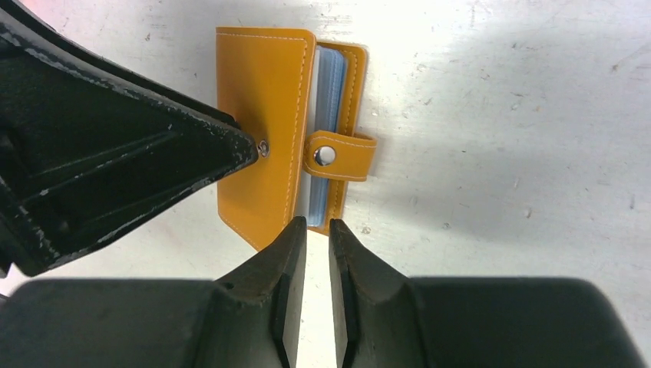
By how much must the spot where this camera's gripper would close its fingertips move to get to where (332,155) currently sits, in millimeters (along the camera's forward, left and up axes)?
(5, -8, 31)

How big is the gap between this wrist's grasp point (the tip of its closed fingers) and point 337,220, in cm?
1.5

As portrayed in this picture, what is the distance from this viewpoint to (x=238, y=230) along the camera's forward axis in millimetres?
181

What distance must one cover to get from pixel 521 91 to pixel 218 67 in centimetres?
14.1

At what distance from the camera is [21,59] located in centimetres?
9.2

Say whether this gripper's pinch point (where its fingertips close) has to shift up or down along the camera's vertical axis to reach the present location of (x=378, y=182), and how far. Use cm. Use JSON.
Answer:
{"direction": "up", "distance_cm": 1.9}

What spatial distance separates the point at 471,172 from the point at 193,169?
0.13 m

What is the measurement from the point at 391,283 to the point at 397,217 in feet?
0.36

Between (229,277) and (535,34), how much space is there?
0.15 meters

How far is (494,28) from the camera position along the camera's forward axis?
5.46 inches

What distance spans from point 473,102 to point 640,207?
0.08 meters

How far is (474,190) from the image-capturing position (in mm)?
163

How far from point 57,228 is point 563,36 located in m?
0.20

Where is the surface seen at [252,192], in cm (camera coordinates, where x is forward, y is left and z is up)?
(16.5, 3.5, -0.5)

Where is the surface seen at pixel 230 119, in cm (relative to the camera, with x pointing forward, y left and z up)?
(15.7, 4.4, 3.0)

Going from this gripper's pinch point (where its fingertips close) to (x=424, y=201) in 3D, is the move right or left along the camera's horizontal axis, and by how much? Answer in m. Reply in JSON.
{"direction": "right", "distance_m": 0.056}

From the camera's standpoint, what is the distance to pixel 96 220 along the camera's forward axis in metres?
0.11

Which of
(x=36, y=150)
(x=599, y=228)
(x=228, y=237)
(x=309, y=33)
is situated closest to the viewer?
(x=36, y=150)

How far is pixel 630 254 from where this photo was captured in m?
0.15

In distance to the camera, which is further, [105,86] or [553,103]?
[553,103]

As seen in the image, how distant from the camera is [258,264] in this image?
0.09 meters

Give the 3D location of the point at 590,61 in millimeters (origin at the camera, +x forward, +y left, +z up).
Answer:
(131, -107, 49)

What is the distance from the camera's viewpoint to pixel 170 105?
0.12 meters

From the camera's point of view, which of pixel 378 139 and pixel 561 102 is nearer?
pixel 561 102

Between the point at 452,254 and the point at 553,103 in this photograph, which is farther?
the point at 452,254

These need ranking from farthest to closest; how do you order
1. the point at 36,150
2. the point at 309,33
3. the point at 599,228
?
the point at 599,228, the point at 309,33, the point at 36,150

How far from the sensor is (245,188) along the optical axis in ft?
0.56
